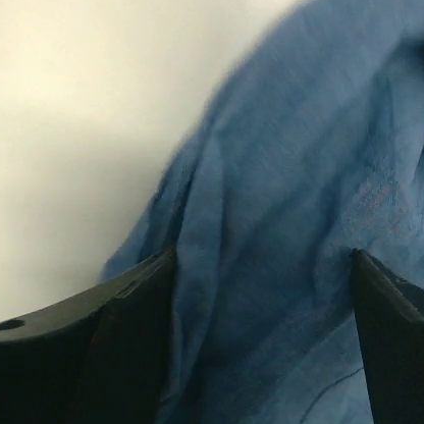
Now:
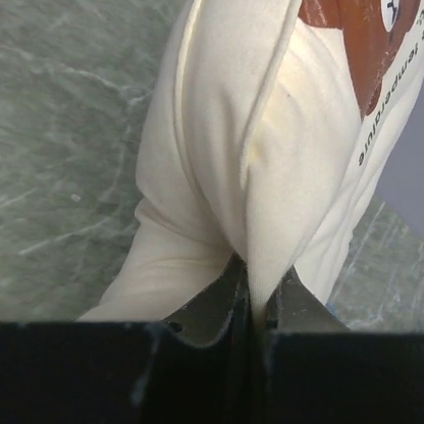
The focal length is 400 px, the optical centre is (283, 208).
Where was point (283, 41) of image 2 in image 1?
moved
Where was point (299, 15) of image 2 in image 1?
moved
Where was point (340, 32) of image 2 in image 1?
moved
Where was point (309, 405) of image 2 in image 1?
on the gripper
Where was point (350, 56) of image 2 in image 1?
moved
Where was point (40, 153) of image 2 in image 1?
out of view
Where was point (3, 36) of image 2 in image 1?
out of view
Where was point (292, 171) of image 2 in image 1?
moved
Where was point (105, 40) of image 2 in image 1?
out of view
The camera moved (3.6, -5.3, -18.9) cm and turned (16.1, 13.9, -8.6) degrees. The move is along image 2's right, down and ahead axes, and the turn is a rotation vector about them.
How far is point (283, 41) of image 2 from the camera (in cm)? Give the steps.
In image 1: it moved, so can't triangulate
Depth ≈ 11.2 cm
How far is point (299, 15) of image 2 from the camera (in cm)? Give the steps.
In image 1: it moved, so can't triangulate
Depth ≈ 11.4 cm
